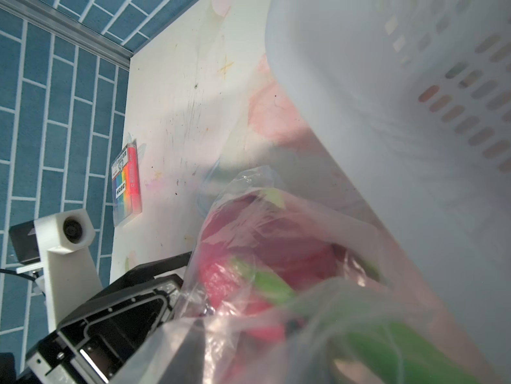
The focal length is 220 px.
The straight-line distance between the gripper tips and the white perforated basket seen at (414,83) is eighteen centimetres.
